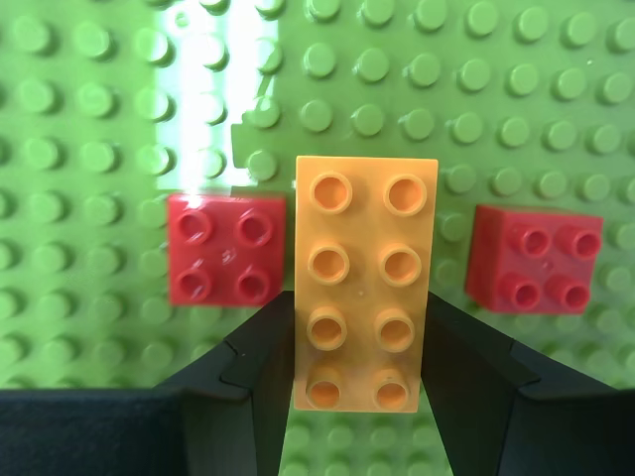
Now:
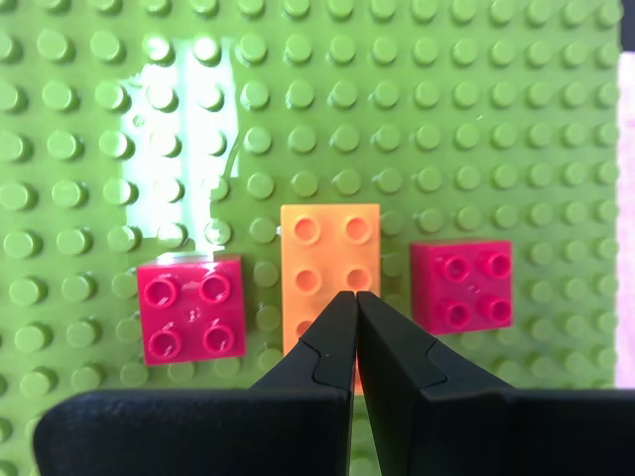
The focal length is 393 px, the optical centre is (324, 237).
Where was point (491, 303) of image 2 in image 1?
[566, 287]
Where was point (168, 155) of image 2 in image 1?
[212, 66]
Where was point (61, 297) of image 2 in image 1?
[83, 218]
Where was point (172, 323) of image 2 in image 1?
[202, 261]
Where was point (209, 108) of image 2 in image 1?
[266, 13]
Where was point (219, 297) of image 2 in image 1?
[258, 240]
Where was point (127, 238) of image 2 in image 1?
[159, 160]
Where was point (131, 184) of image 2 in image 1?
[169, 97]
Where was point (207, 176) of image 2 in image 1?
[256, 96]
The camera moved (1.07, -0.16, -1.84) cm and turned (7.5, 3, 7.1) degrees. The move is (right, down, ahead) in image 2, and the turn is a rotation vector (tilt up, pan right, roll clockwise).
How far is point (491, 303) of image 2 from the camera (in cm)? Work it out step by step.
In image 1: (566, 287)
Lens distortion: small
Without the rotation = (566, 287) rotated by (-7.5, -3, -7.1) degrees = (550, 309)
Shift in x = 550 - 491 = 59 px
Pixels from centre = 550 - 324 = 226 px
Depth = (focal length × move right - pixels from centre × move ahead) / shift = (393 × 1.07 - 226 × (-1.84)) / 59 = (420.51 - (-415.84)) / 59 = 836.35 / 59 = 14.2 cm
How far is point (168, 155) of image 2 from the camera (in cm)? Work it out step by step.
In image 1: (212, 66)
Lens distortion: small
Without the rotation = (212, 66) rotated by (-7.5, -3, -7.1) degrees = (178, 137)
Shift in y = 137 - 155 = -18 px
Pixels from centre = 137 - 237 = -100 px
Depth = (focal length × move down - pixels from centre × move ahead) / shift = (393 × (-0.16) - (-100) × (-1.84)) / (-18) = (-62.88 - 184) / (-18) = -246.88 / (-18) = 13.7 cm
